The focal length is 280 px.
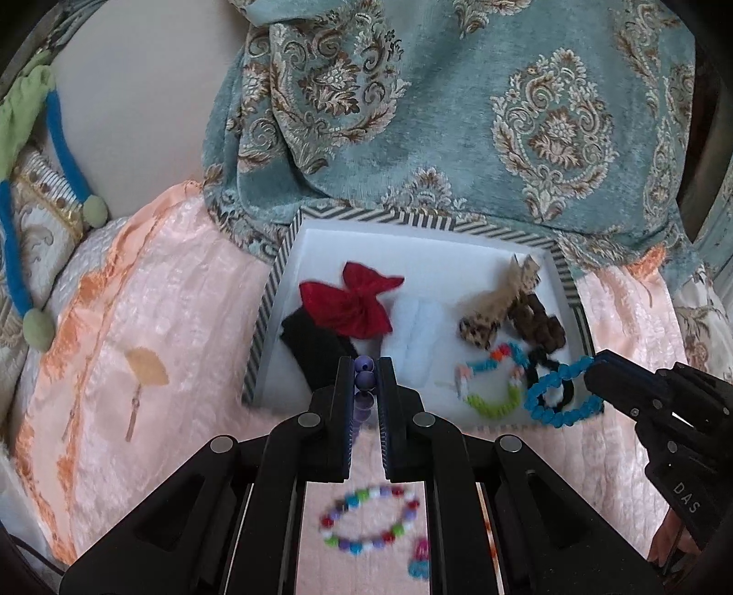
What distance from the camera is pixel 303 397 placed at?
0.225 m

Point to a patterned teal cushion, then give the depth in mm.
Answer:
(458, 115), 270 mm

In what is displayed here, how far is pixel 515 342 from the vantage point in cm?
25.7

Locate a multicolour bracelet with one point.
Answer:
(493, 385)

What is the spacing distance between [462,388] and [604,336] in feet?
0.728

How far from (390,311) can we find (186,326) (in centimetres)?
21.2

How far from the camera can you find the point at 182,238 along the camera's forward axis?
0.322 metres

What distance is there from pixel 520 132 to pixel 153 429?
1.717 ft

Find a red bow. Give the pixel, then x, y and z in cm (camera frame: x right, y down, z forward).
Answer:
(355, 305), at (-0.6, 0.4, 24.0)

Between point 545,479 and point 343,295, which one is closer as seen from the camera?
point 545,479

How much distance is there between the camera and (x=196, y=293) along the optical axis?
10.98 inches

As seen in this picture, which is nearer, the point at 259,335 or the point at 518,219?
the point at 259,335

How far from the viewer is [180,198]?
14.08 inches

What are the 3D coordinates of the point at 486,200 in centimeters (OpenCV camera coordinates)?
(15.7, -12.7, 32.1)

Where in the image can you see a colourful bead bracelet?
(371, 520)

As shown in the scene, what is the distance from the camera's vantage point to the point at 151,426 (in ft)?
0.640

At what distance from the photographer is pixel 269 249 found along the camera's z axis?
31.3 centimetres

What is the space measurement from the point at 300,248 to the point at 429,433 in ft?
0.898

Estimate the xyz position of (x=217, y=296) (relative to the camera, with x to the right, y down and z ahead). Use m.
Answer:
(-0.157, -0.004, 0.278)

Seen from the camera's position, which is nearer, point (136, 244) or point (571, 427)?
point (571, 427)

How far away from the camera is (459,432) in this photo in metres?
0.073

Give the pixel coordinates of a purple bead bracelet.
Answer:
(365, 379)
